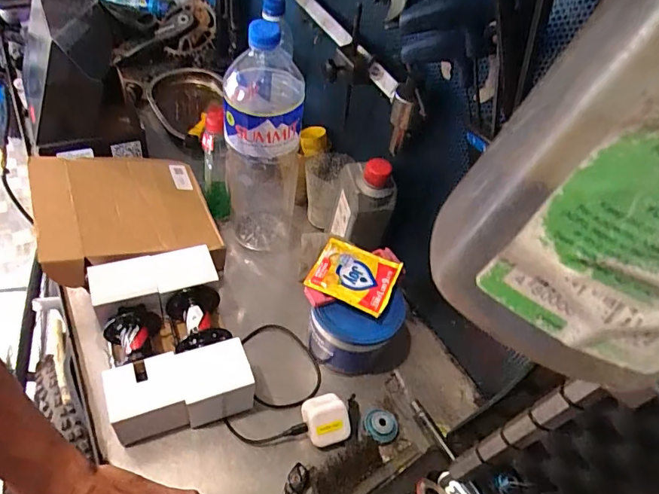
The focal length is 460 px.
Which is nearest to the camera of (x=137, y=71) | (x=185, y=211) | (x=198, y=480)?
(x=198, y=480)

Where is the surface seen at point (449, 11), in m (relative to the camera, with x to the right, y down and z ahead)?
(0.088, -0.176, 0.364)

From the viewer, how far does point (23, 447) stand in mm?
341

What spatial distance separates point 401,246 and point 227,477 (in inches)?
13.35

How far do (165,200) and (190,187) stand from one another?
5.3cm

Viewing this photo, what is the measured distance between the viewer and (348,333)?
0.504m

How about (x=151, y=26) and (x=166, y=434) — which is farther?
(x=151, y=26)

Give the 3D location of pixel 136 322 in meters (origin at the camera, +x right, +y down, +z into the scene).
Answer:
(-0.219, 0.086, 0.492)

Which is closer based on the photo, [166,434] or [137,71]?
[166,434]

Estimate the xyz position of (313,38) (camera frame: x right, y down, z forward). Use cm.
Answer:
(-2.5, -29.4, 65.9)

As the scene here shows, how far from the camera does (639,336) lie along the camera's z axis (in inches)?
3.65

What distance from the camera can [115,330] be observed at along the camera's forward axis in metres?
0.490

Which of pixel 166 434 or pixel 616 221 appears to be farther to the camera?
pixel 166 434

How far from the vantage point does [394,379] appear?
0.563 m

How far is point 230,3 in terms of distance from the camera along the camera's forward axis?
2.825 ft

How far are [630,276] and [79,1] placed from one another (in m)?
0.654

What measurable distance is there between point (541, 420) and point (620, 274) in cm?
32.3

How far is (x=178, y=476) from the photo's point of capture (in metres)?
0.449

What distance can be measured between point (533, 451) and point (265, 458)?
26.3 centimetres

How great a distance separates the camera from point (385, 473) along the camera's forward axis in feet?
1.582

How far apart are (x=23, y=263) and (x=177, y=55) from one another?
108.8 cm

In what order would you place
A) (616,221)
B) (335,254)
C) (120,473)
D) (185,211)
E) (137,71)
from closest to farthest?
(616,221), (120,473), (335,254), (185,211), (137,71)

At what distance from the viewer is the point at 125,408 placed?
0.410 meters
